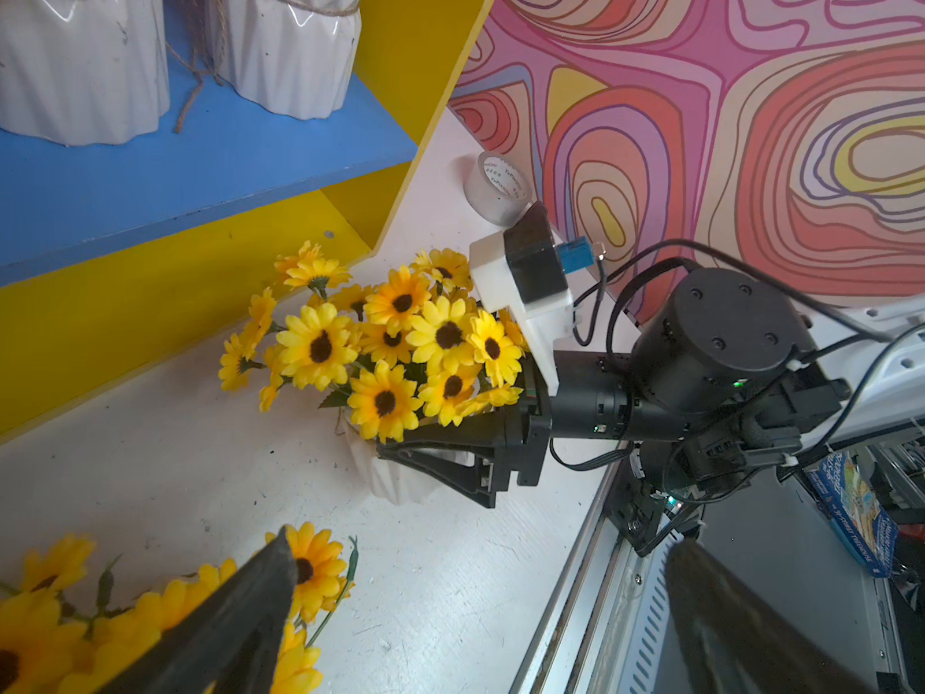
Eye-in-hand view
required lateral move for the white ribbed sunflower pot located at (281, 44) ... Left
hand move to the blue board located at (30, 206) ... Left: 20 cm / up: 6 cm / forward: 11 cm
Wrist camera up/down from the gripper's centerline toward the white ribbed sunflower pot located at (281, 44) ... Up
